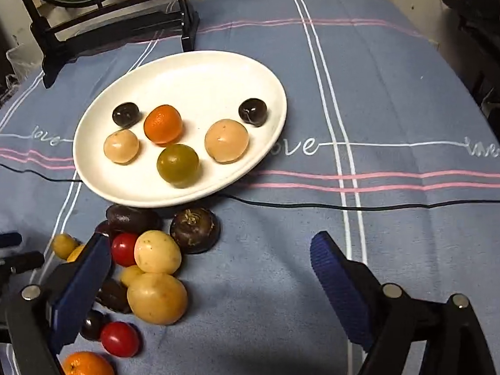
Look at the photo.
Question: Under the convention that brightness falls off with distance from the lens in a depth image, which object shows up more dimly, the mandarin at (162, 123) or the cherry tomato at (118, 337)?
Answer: the mandarin

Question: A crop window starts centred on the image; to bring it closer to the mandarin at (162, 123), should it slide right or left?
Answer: left

